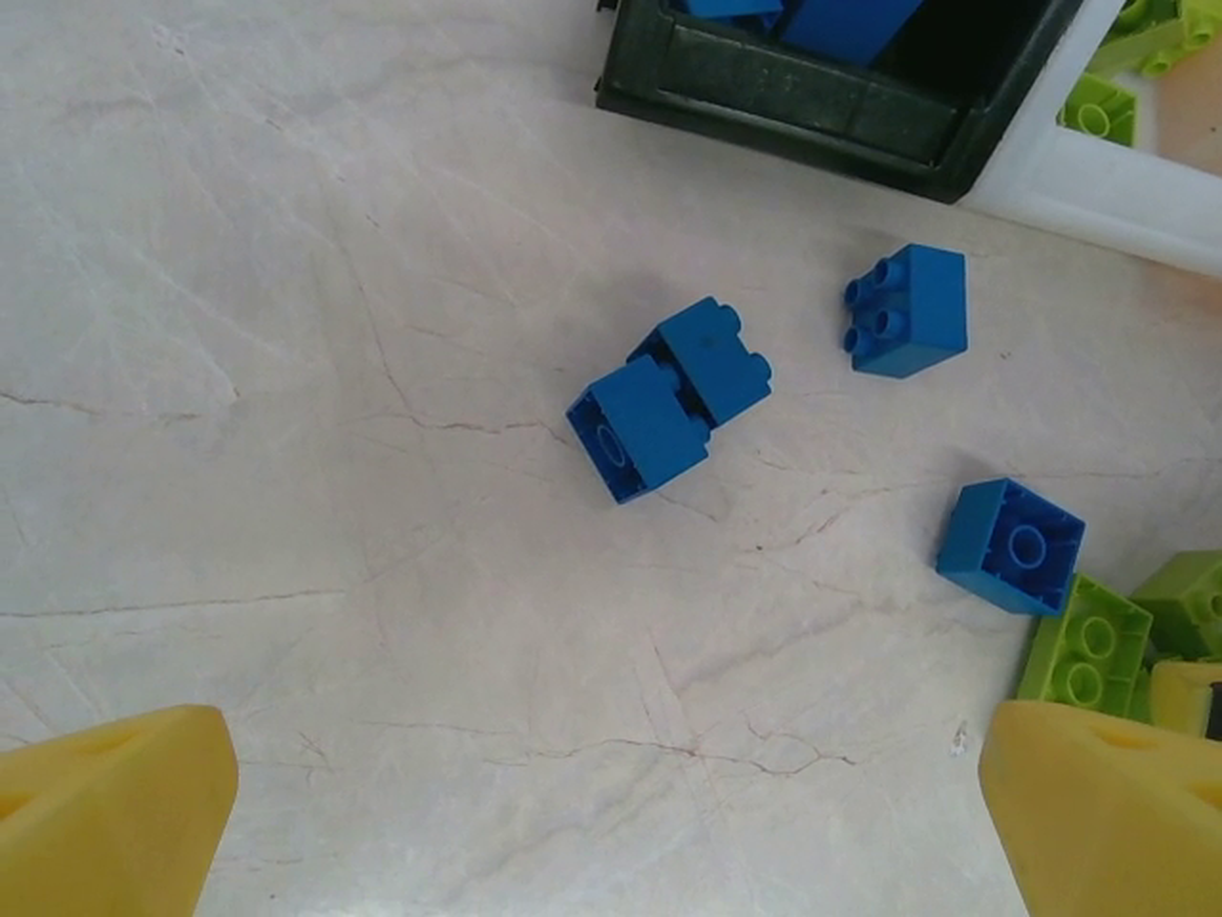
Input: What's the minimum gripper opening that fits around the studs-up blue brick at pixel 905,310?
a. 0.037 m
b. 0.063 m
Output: a
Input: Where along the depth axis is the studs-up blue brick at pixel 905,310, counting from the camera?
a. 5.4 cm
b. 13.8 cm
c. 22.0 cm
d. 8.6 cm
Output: c
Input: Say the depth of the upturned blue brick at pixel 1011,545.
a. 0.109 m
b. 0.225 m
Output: b
